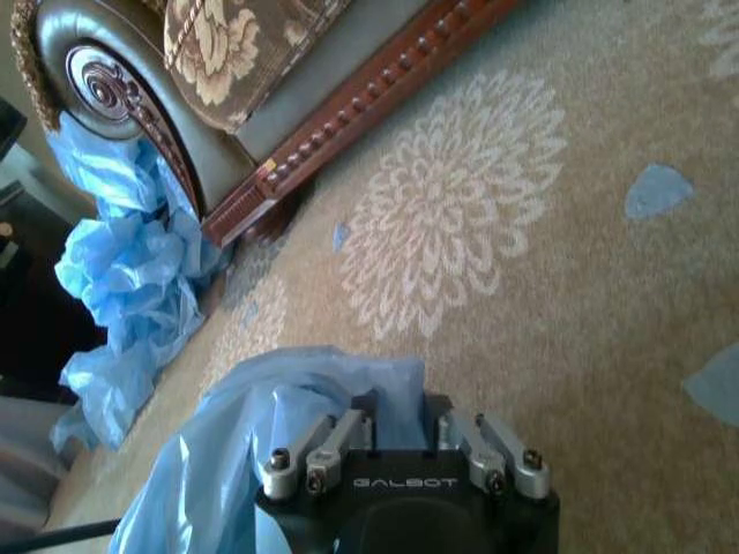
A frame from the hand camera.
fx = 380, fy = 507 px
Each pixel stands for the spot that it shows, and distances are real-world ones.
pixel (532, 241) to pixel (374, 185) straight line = 0.417 metres
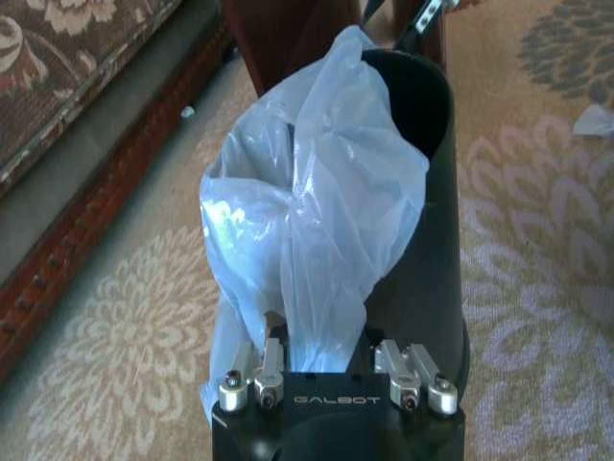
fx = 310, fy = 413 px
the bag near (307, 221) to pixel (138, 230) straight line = 0.813 metres
